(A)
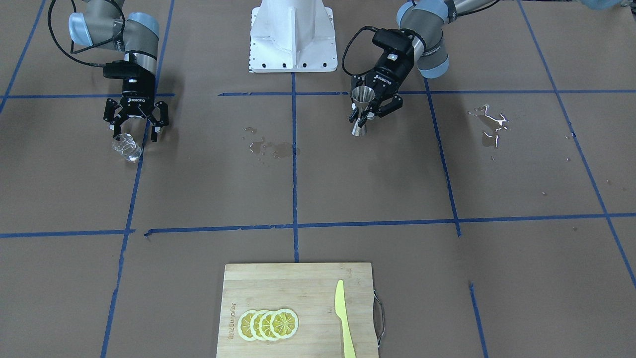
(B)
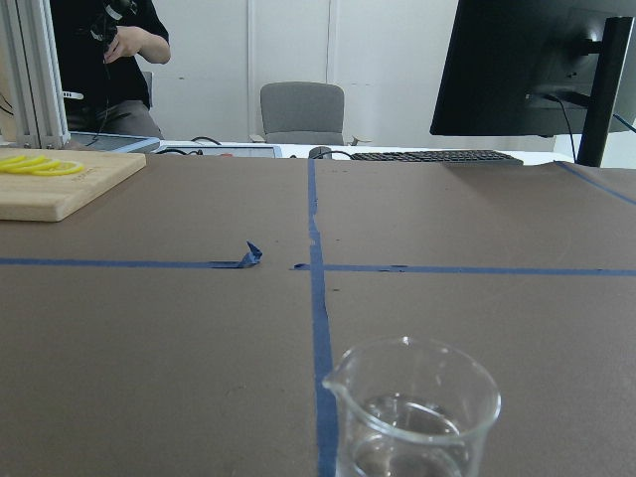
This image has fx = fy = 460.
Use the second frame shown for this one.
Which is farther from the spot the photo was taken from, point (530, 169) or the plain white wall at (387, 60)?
plain white wall at (387, 60)
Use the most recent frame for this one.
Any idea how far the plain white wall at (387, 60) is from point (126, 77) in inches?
55.5
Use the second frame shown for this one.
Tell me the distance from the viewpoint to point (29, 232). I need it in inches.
15.9
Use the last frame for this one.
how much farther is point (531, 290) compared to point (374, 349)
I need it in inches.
3.0
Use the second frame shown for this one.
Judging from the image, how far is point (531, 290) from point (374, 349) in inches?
5.8
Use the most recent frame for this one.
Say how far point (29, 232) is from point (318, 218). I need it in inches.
10.4
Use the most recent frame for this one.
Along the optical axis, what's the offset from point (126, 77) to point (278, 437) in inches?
-57.5
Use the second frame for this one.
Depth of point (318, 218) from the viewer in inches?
18.5
